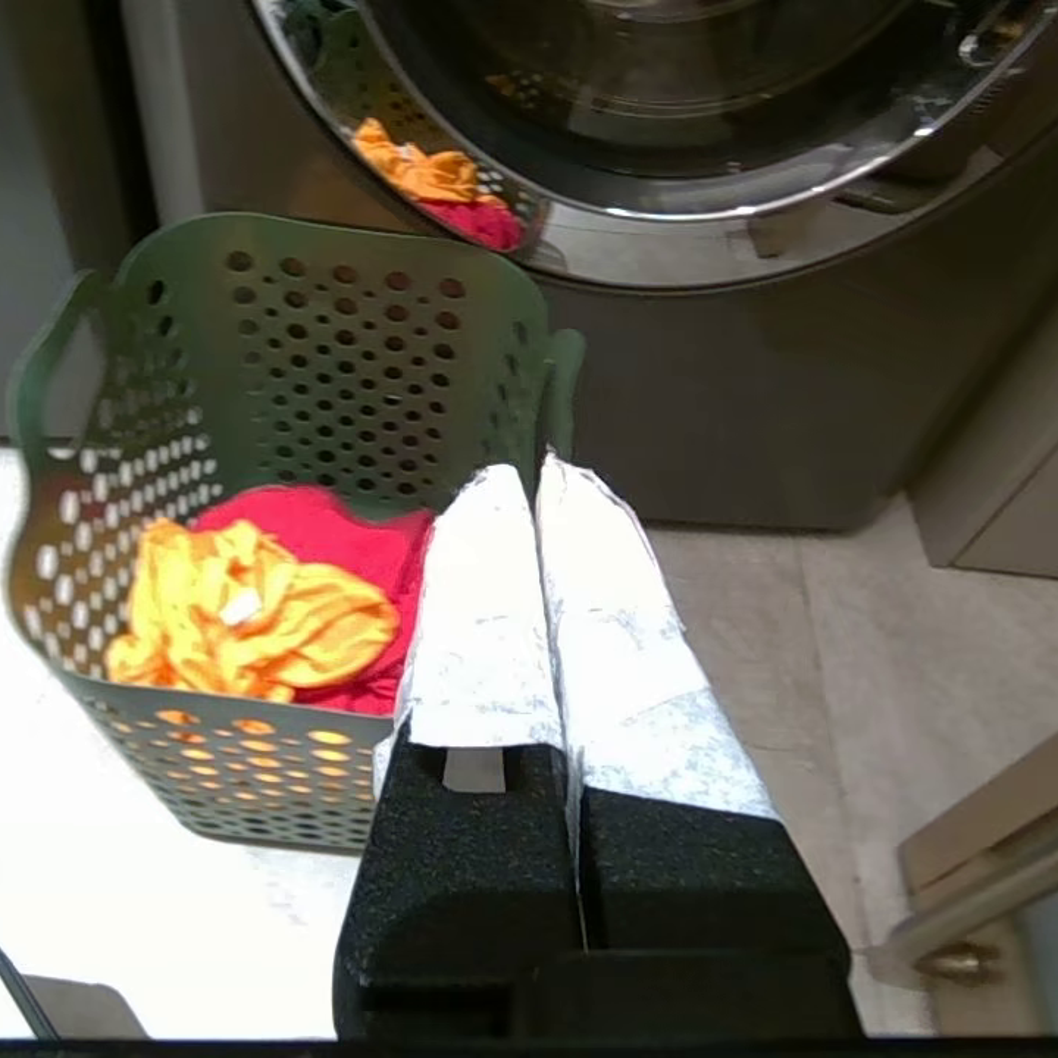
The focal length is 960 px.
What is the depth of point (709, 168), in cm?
63.7
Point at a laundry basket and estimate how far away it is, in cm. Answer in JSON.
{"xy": [335, 357], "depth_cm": 76.8}
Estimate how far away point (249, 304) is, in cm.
73.3
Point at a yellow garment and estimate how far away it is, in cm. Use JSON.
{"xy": [432, 178], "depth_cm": 63.8}
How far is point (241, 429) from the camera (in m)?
0.820
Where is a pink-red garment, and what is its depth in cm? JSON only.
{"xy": [485, 222], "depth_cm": 66.1}
